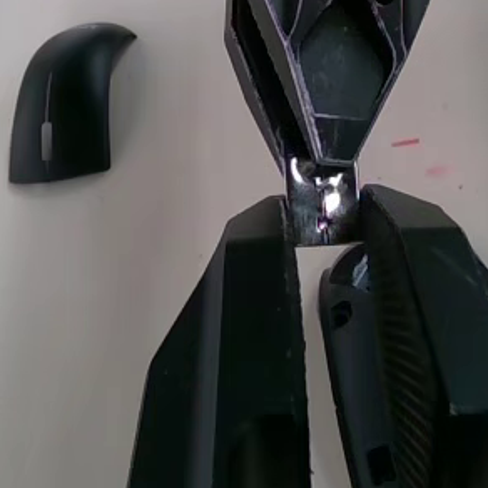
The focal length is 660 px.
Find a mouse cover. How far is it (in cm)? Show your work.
Location: (71, 97)
Opposite edges: (19, 94), (108, 113)
Span in the image = sqrt((108 - 19)^2 + (113 - 94)^2) = 91 px
Physical span: about 4.9 cm
Depth = focal length * physical span / span in the image = 660 * 4.9 / 91 = 35.5 cm
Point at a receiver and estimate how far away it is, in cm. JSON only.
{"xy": [318, 199], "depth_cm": 9.6}
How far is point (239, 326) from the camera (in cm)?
6.8
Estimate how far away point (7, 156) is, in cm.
34.6
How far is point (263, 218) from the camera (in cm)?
8.8
